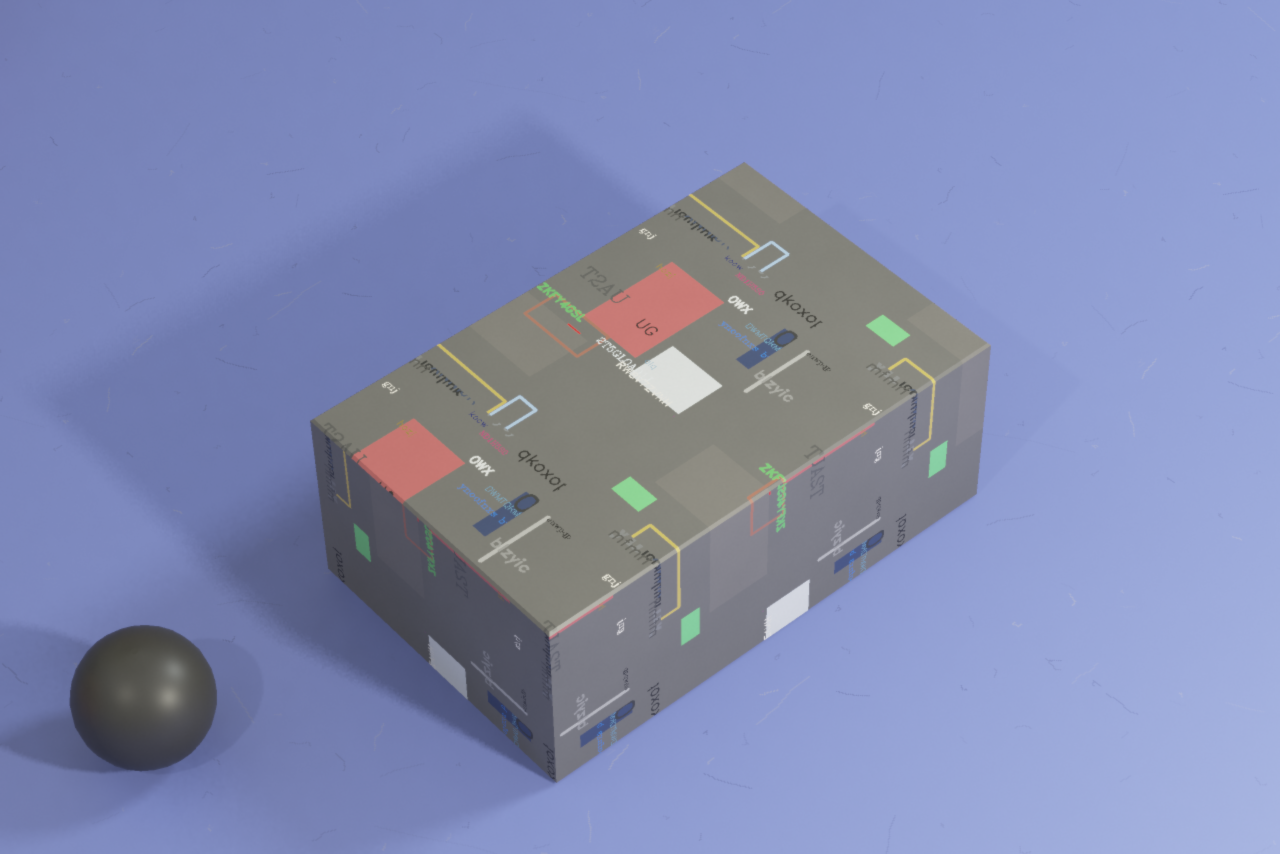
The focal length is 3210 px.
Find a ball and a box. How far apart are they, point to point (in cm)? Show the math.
Ball: pixel (143, 698), depth ≈ 85.7 cm
Box: pixel (650, 463), depth ≈ 87.5 cm
Offset in the image plane ≈ 14.9 cm
Depth offset = 87.5 - 85.7 = 1.8 cm
Straight-line distance = √(offset in the image plane² + depth offset²) = √(14.9² + 1.8²) = 15.0 cm
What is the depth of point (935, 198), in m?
1.042
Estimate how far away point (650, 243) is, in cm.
93.5
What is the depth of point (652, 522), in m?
0.860
